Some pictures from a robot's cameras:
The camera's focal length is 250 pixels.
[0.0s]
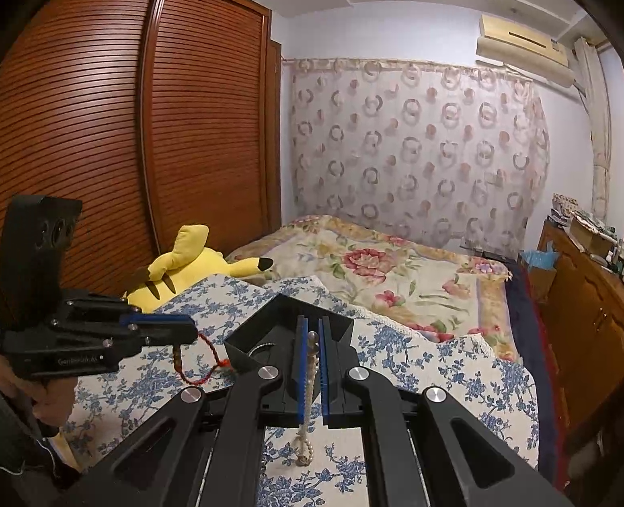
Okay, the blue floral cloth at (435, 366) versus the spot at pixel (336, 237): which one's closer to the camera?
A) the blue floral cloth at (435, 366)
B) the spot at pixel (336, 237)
A
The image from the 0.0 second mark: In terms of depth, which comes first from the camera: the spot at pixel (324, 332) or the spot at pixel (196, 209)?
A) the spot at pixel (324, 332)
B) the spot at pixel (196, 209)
A
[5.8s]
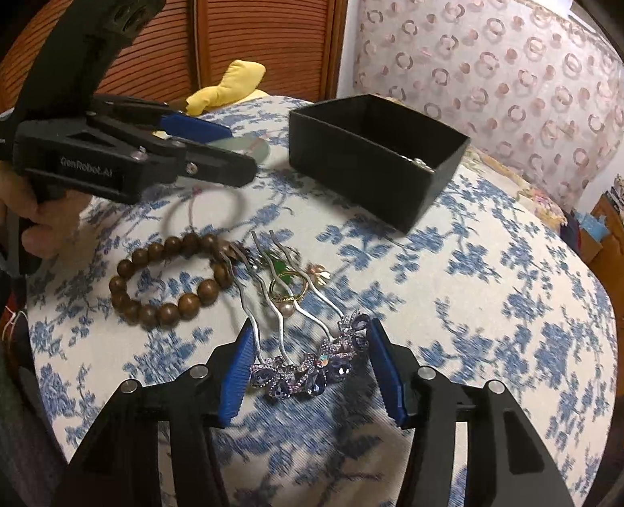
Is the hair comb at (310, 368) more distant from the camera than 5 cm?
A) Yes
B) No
A
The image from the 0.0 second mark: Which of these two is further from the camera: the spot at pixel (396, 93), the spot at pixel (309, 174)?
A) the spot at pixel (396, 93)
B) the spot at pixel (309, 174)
B
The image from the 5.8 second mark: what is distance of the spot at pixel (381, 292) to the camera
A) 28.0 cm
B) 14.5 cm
B
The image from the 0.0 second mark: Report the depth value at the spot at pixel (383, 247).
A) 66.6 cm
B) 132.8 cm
B
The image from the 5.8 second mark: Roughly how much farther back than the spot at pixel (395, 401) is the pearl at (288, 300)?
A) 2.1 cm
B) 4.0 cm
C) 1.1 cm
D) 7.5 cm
D
